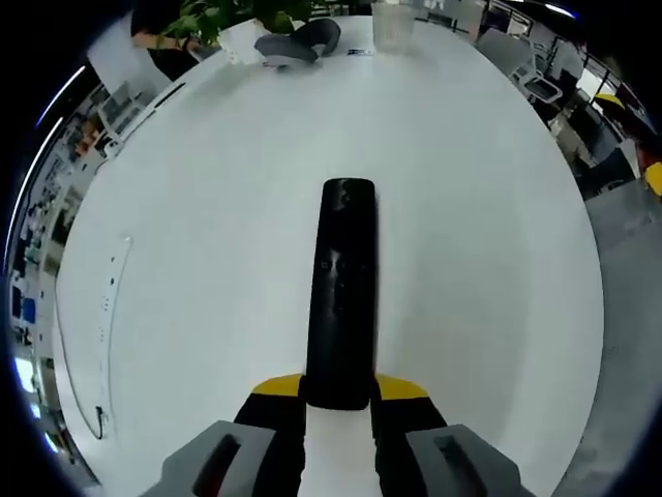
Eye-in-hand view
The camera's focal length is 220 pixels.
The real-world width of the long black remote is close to 3.6 centimetres.
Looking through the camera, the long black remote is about 10.6 centimetres away.
